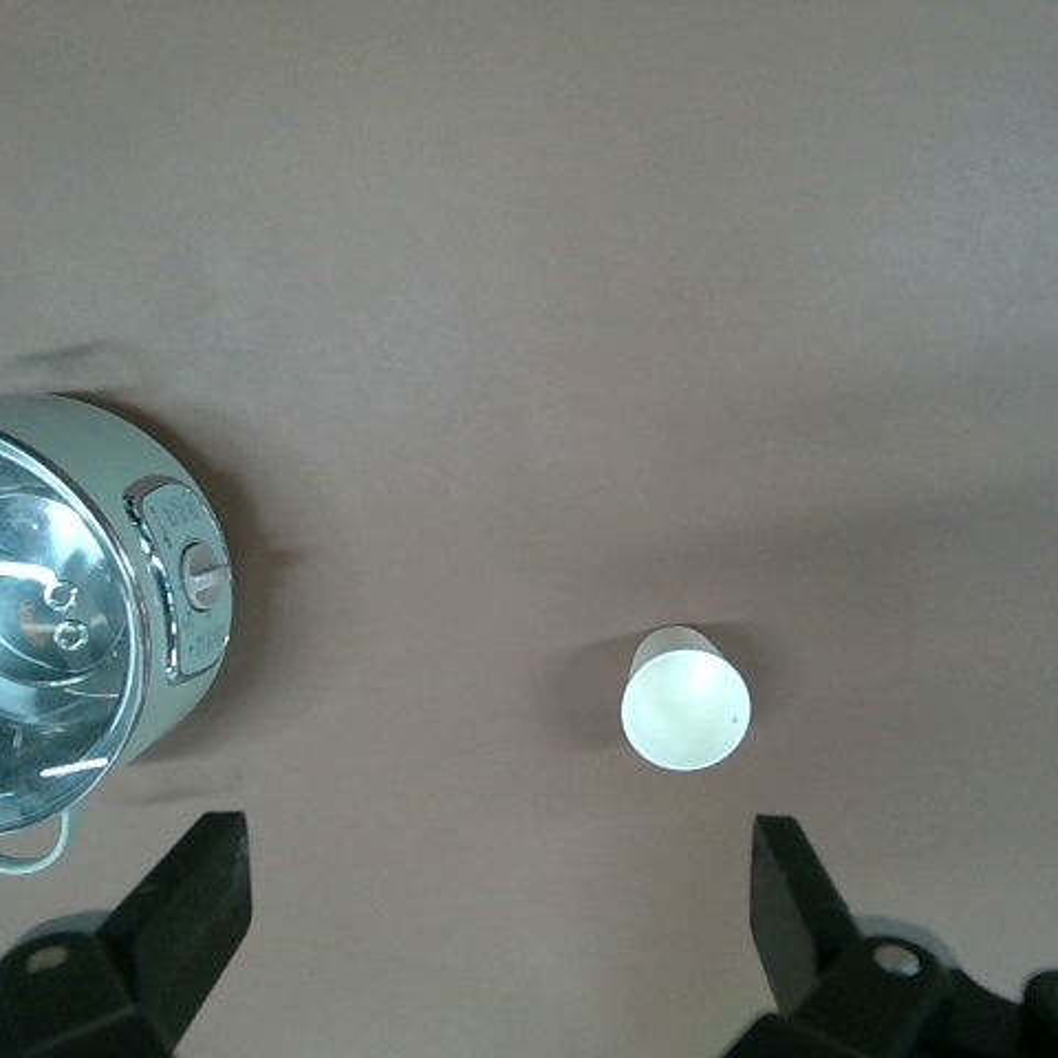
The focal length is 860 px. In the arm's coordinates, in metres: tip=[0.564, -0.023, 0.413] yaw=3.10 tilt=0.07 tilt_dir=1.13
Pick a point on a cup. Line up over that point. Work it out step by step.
Cup: at (686, 706)
Spot straight below the gripper: (556, 534)
Error right in the image ≈ 0.079 m
Error up in the image ≈ -0.096 m
Image right, in the arm's axes = (cos(yaw), sin(yaw)) = (cos(3.10), sin(3.10)) = (-0.999, 0.042)
Image up, in the arm's axes = (-sin(yaw), cos(yaw)) = (-0.042, -0.999)
Move = error right × image right + error up × image up = 0.079 × (-0.999, 0.042) + (-0.096) × (-0.042, -0.999) = (-0.075, 0.099) m
Target = tip + move = (0.564, -0.023) + (-0.075, 0.099) = (0.489, 0.076) m
Length of the move = √((-0.075)² + 0.099²) = 0.124 m
Lined up already (within 0.02 m)? 0.124 ≥ 0.02, so no
